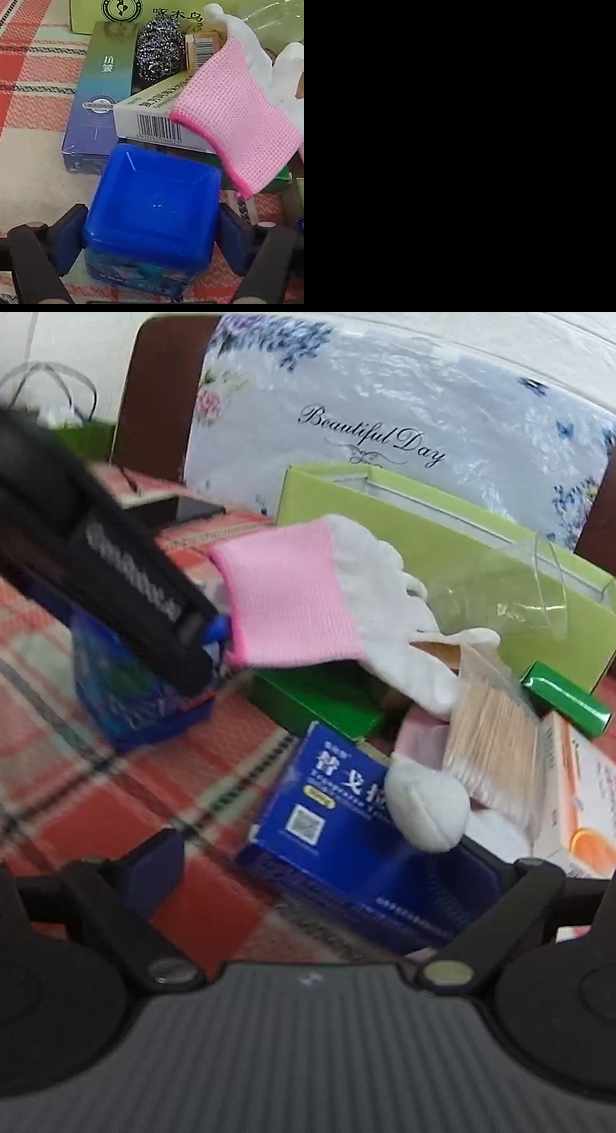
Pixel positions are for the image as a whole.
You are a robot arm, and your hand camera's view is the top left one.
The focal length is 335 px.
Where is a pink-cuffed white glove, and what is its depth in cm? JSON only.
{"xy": [235, 117], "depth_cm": 15.6}
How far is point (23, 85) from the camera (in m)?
0.250
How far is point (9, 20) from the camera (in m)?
0.303
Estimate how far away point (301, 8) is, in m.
0.276
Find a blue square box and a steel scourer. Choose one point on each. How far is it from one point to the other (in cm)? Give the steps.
Blue square box: pixel (153, 197), depth ≈ 14.0 cm
Steel scourer: pixel (159, 44), depth ≈ 25.0 cm
Gap in the image plane ≈ 9.4 cm
Depth gap = 25.0 − 14.0 = 11.0 cm
Distance = √(gap in the image plane² + depth gap²) = √(9.4² + 11.0²) = 14.5 cm
